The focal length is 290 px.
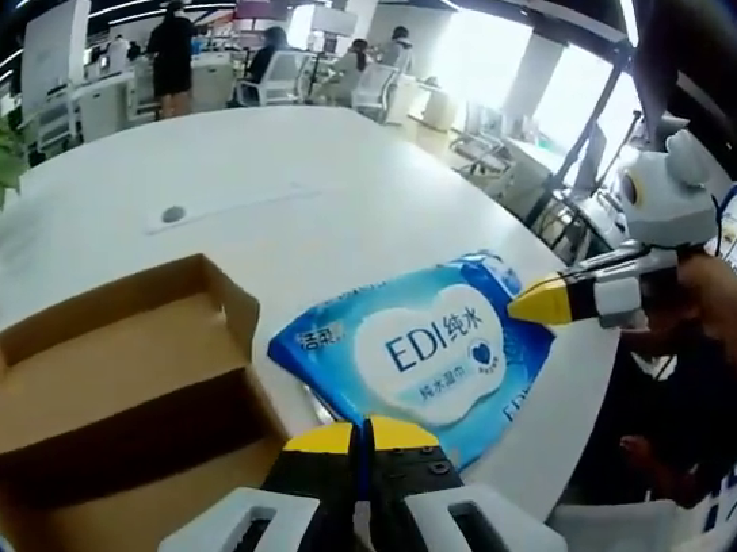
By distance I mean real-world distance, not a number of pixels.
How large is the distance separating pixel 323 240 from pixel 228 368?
0.855 feet

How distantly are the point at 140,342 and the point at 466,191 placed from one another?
0.701 metres

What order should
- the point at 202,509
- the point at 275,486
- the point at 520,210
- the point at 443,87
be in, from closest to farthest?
the point at 275,486, the point at 202,509, the point at 520,210, the point at 443,87

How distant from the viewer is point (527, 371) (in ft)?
0.540

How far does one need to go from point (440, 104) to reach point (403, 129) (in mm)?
907

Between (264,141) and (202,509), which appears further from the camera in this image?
(264,141)

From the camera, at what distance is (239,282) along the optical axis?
30.0 cm

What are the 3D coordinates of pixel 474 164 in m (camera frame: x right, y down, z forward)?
(0.996, -1.057, 2.416)

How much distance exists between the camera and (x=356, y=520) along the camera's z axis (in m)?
0.165

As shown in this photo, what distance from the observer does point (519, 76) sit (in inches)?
126.35

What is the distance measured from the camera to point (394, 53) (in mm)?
2517

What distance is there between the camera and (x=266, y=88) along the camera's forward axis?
6.421ft

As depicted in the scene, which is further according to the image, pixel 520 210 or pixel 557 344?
pixel 520 210

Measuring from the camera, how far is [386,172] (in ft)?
1.980

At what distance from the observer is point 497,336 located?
6.79 inches

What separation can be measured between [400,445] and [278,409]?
17.1 cm

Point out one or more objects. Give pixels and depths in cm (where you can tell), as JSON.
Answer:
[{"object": "white table", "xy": [325, 200], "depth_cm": 46.0}, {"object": "open shoe box", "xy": [109, 390]}, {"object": "blue wipes pack", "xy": [420, 356], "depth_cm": 14.5}]

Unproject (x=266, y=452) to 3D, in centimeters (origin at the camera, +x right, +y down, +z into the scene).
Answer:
(-8.2, 14.0, 18.6)
